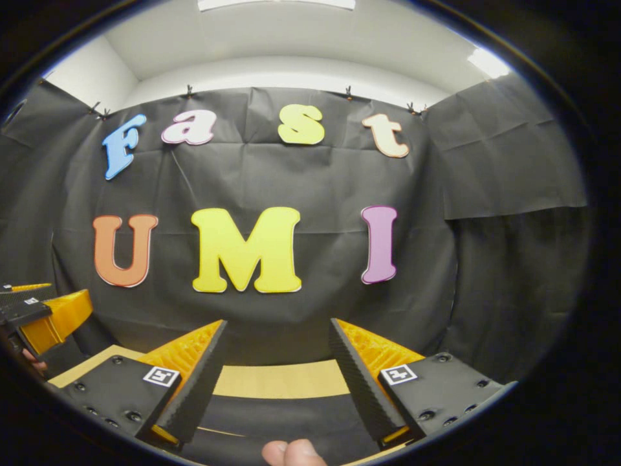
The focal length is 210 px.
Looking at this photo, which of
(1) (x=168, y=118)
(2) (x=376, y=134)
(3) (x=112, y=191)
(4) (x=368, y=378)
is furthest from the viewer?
(2) (x=376, y=134)

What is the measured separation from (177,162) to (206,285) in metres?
0.523

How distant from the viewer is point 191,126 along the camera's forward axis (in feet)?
2.199

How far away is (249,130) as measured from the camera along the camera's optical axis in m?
0.748

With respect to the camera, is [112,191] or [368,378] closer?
[368,378]

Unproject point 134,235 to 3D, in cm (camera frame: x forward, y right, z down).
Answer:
(53.1, -60.0, 0.5)

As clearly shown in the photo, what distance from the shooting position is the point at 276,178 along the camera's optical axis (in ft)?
2.351

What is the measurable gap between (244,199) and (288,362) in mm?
693

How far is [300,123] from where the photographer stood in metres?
0.833

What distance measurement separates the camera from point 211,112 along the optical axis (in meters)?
0.705

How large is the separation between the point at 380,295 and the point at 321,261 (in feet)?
0.925

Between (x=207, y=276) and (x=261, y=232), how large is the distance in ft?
0.781

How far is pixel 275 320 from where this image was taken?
2.037 feet

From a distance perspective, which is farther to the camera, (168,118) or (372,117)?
(372,117)

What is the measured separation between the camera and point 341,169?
801 millimetres

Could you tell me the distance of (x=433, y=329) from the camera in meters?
0.743

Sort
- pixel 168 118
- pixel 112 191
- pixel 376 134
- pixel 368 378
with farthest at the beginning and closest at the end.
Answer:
pixel 376 134, pixel 168 118, pixel 112 191, pixel 368 378

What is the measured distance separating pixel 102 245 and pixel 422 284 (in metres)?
1.294

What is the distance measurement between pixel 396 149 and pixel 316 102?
485 mm

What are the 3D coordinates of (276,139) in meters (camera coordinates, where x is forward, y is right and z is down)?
(0.777, -0.127, -0.442)

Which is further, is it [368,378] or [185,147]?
[185,147]

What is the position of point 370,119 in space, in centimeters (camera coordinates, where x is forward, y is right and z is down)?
(92.6, 34.8, -67.8)

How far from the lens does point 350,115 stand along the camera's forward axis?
914 millimetres
